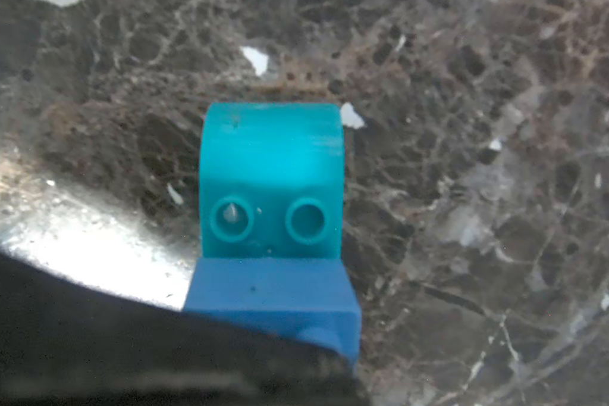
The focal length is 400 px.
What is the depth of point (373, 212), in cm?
10.8
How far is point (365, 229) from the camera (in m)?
0.11
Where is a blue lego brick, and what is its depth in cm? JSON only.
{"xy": [273, 168], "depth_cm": 8.7}
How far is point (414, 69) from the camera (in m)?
0.10
